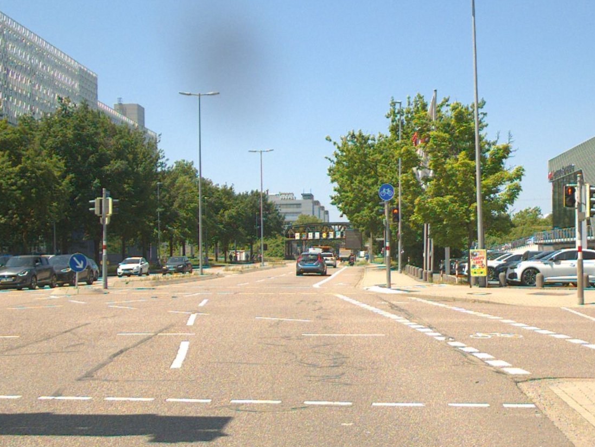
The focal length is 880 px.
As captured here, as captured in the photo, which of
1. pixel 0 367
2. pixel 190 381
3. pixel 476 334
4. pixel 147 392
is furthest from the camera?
pixel 476 334

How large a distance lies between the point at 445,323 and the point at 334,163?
167 ft

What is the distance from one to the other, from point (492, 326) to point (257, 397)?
8.12m

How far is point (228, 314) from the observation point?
19968 millimetres

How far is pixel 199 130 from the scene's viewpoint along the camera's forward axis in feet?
170

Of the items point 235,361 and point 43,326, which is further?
point 43,326

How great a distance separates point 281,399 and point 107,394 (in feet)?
5.84

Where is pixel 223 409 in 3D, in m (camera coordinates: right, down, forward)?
(-0.68, 1.64, 8.18)

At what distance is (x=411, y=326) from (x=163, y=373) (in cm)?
675

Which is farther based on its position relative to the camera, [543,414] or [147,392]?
[147,392]

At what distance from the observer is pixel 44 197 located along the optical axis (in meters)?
68.0

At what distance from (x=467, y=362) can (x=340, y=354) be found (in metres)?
1.75

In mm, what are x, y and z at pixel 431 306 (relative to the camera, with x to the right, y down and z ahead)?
(3288, 1948, 21361)

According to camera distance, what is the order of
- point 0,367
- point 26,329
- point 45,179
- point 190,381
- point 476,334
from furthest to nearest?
1. point 45,179
2. point 26,329
3. point 476,334
4. point 0,367
5. point 190,381

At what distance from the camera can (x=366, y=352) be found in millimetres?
12335

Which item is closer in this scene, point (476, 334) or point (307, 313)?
point (476, 334)

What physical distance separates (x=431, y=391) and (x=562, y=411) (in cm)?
144

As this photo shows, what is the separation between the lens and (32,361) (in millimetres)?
11726

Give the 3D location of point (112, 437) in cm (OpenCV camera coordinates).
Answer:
(-143, 159, 698)

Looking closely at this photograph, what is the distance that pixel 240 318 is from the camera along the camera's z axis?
60.1 feet

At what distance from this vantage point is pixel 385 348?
12.7 m

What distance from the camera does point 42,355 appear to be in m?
12.4

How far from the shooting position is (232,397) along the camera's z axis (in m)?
8.81
